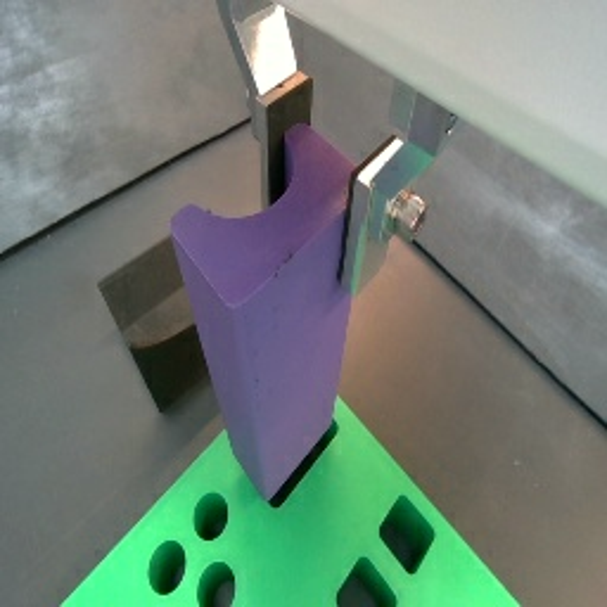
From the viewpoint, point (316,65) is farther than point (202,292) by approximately 37.0 centimeters.
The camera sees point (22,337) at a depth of 35.2 centimeters.
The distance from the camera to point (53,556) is 26.4 centimeters.
